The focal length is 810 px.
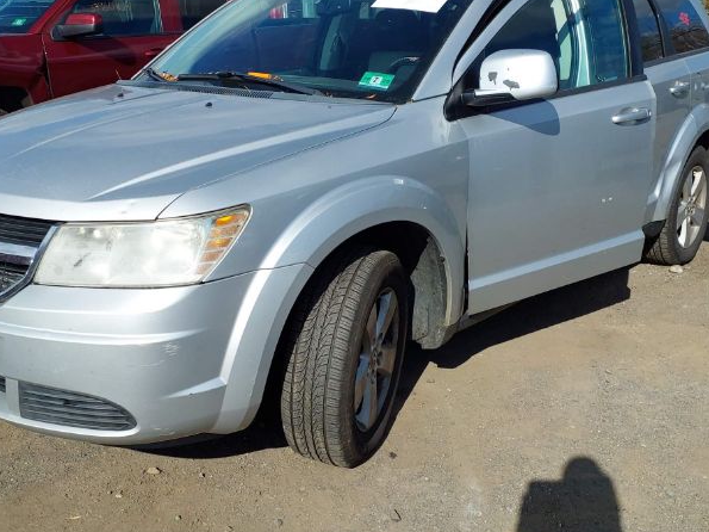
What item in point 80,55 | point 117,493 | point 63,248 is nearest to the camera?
point 63,248

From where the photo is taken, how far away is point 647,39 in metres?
4.38

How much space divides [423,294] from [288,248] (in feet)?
3.00

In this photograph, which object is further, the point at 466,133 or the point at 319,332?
the point at 466,133

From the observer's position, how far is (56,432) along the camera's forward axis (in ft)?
8.06

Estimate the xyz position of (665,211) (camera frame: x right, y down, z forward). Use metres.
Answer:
(1.71, -0.30, 4.52)

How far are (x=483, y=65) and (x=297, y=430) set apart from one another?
1.54m

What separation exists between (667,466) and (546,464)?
17.7 inches

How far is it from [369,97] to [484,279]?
89cm

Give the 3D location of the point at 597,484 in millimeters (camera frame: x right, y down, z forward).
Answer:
(875, 788, 2972)

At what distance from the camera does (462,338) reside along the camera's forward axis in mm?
4203

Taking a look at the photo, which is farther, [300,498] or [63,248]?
[300,498]

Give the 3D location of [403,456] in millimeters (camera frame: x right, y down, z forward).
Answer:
(185, 726, 3115)

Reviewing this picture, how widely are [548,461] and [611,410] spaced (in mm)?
535

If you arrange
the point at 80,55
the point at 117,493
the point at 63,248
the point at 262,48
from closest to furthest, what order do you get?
1. the point at 63,248
2. the point at 117,493
3. the point at 262,48
4. the point at 80,55

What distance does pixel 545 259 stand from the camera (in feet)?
11.9

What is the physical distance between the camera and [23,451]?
3053 millimetres

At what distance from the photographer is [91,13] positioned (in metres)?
6.34

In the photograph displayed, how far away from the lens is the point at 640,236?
4.22 m

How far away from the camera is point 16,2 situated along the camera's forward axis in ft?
21.7

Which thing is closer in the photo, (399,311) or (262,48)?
(399,311)

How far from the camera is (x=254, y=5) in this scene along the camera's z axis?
4038mm

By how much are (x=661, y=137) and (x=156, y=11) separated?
4546mm
